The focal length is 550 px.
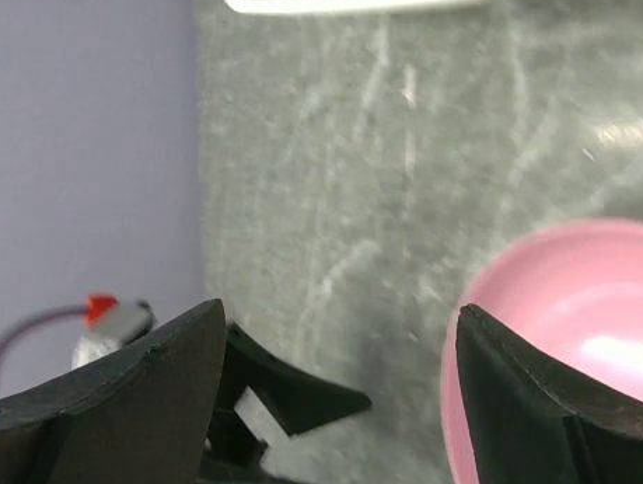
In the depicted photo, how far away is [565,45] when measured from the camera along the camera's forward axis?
0.799 ft

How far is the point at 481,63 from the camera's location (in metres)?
0.291

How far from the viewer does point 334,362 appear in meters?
0.472

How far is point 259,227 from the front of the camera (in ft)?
1.983

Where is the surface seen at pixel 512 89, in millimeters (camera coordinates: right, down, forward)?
(97, -78, 274)

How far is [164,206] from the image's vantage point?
0.817 meters

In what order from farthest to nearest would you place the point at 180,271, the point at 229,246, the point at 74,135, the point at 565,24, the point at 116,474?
the point at 180,271 → the point at 74,135 → the point at 229,246 → the point at 565,24 → the point at 116,474

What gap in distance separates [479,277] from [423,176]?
9.8 centimetres

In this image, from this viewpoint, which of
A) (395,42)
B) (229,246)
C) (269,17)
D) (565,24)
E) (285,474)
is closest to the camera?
(565,24)

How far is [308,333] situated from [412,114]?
0.797ft

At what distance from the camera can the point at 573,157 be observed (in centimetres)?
24.4

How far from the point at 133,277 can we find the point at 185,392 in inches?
28.91

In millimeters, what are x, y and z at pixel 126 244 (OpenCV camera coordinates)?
(-276, 4, 800)

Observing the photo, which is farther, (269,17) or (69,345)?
(69,345)

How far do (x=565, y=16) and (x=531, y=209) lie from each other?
90 millimetres

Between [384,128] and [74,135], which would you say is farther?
[74,135]

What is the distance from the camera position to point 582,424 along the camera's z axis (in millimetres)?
68

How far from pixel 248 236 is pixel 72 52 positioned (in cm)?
35.9

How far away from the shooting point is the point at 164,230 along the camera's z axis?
821 mm

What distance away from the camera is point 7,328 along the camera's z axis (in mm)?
747

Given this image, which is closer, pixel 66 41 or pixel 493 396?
pixel 493 396

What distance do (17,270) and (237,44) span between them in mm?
417

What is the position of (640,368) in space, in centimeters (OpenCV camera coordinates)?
(13.2, 5.2, 21.7)
